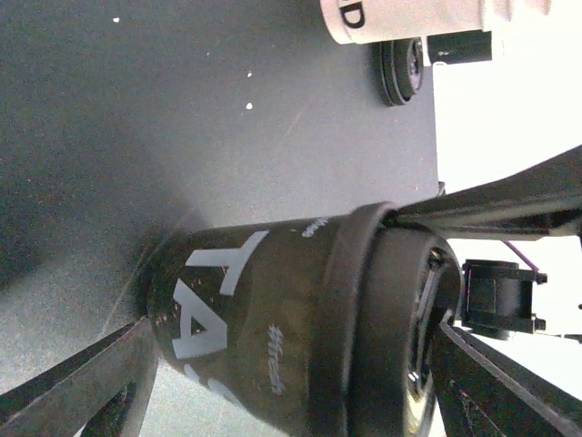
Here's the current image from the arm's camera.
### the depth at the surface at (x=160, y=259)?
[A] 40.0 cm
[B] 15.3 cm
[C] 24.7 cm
B

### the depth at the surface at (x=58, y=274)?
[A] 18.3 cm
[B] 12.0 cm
B

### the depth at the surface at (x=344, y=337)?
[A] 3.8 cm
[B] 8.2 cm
B

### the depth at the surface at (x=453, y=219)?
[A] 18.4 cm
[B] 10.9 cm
B

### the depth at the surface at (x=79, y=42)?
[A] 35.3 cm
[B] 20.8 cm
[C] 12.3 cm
C

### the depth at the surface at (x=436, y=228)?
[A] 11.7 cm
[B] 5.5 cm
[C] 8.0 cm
A

